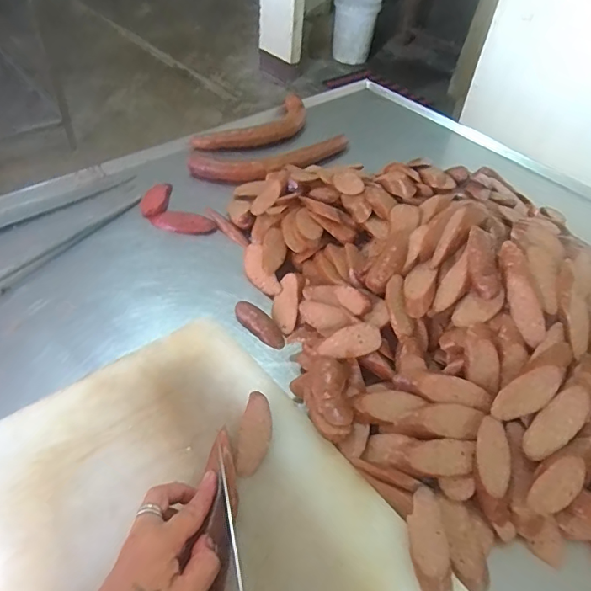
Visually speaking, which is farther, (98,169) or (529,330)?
(98,169)

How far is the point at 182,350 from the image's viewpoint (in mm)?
545

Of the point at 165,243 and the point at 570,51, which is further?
the point at 570,51

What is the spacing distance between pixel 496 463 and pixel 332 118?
90.5 centimetres

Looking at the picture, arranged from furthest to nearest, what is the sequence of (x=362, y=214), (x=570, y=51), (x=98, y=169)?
(x=570, y=51) > (x=98, y=169) > (x=362, y=214)

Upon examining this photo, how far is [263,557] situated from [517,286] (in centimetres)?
35.7

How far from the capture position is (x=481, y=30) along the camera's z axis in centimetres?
221.8

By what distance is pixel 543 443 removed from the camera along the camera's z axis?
0.46m

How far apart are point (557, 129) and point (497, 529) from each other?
2.33 metres

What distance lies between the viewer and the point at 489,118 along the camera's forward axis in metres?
2.39

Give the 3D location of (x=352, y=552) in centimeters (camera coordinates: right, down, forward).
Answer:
(4.9, 22.4, 41.4)

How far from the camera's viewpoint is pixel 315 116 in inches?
43.67

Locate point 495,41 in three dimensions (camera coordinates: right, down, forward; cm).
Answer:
(92.8, -117.8, 220.9)

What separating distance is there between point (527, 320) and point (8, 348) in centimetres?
58.0

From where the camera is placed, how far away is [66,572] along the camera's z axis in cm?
38.7

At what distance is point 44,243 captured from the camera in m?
0.68

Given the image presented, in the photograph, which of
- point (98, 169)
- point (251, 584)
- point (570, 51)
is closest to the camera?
point (251, 584)

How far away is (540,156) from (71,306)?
2.41 metres

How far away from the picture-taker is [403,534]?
425mm

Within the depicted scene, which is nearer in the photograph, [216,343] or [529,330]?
[529,330]

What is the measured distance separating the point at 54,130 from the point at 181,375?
7.983 feet

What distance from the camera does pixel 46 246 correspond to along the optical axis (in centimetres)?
67.4

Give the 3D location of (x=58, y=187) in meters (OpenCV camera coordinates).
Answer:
(-0.390, -0.178, 0.783)
